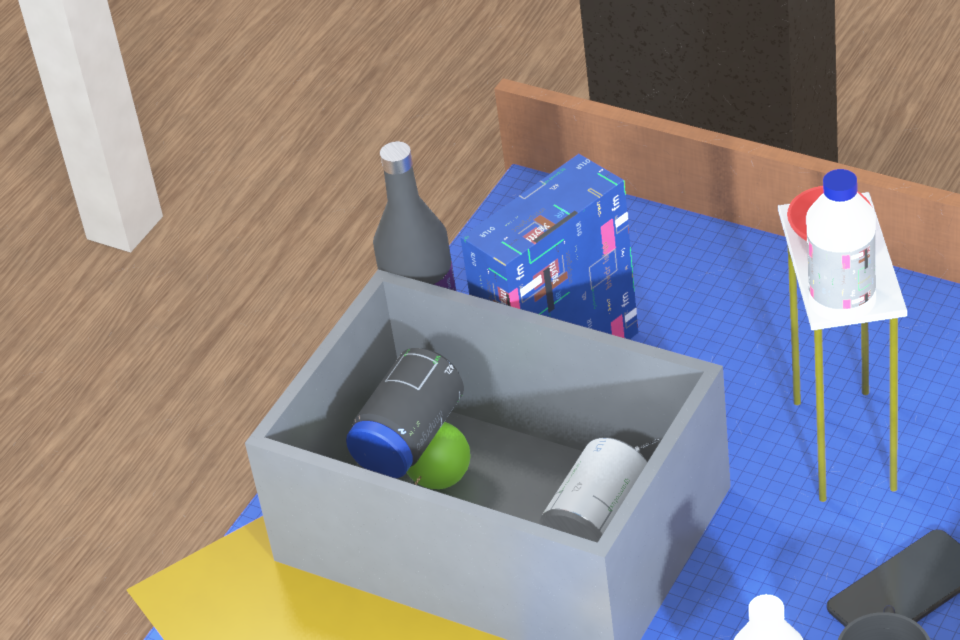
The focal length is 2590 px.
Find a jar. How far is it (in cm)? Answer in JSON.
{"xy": [405, 412], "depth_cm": 250.9}
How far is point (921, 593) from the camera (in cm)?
244.3
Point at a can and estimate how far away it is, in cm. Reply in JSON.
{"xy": [594, 489], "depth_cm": 249.3}
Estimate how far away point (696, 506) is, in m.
2.498
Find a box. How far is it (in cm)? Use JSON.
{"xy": [560, 251], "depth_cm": 258.6}
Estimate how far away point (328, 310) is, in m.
4.083
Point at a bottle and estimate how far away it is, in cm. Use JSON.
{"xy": [841, 250], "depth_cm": 230.4}
